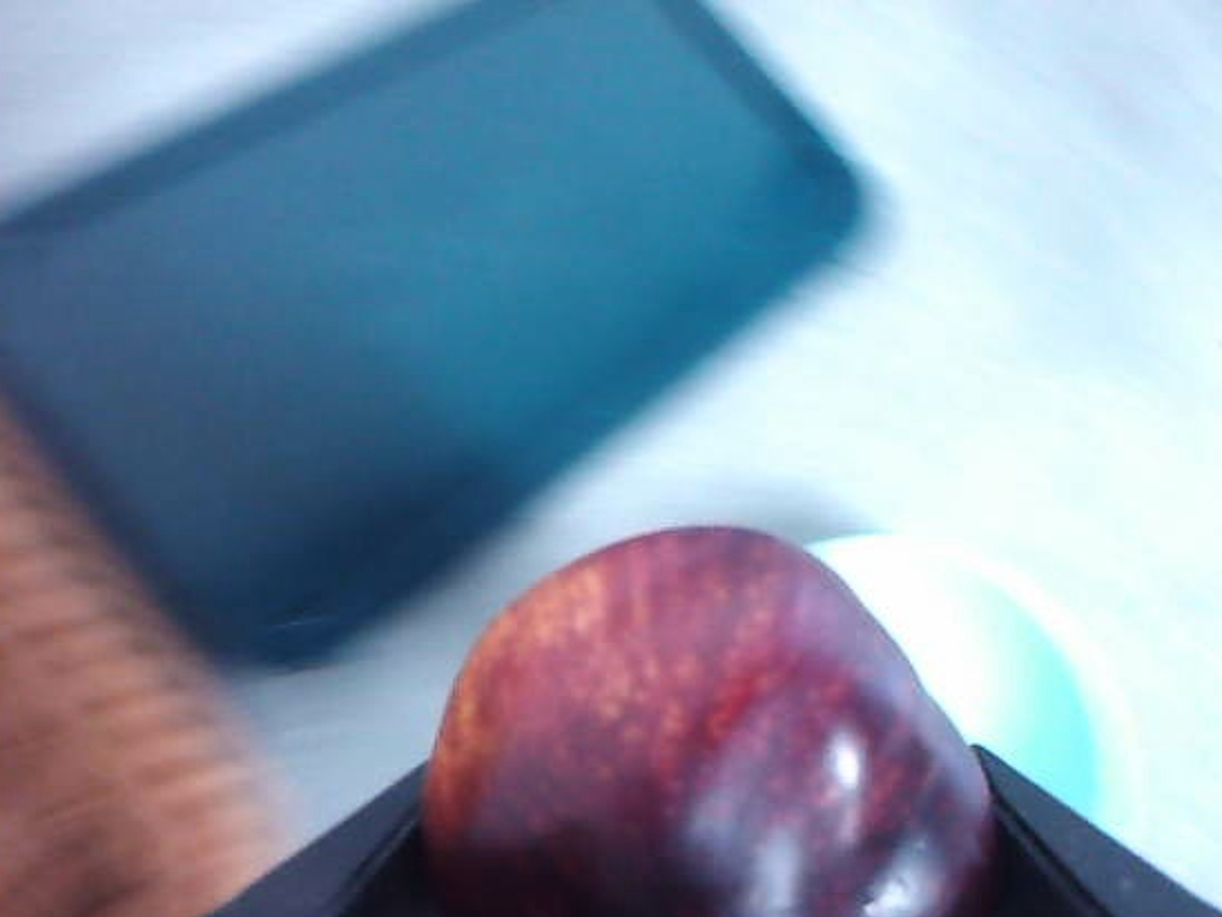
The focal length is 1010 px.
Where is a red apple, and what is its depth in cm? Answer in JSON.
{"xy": [708, 815], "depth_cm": 8.5}
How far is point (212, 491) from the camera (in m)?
0.28
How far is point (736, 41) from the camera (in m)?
0.39
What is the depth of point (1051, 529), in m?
0.36
